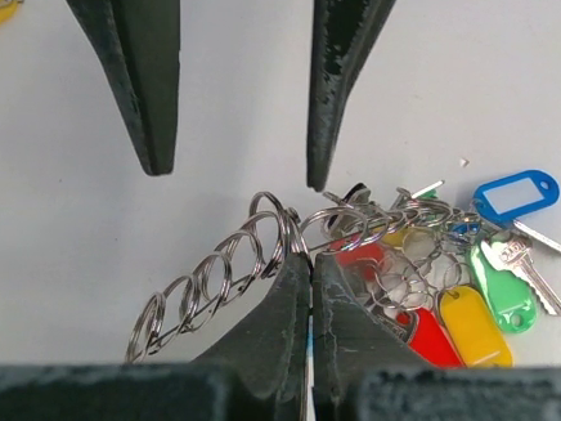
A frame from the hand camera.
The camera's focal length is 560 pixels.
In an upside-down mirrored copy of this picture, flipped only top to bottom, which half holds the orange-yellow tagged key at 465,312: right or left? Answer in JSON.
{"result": "right"}
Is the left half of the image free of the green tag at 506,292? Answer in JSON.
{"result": "yes"}
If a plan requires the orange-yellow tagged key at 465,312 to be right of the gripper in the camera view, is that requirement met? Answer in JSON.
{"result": "yes"}
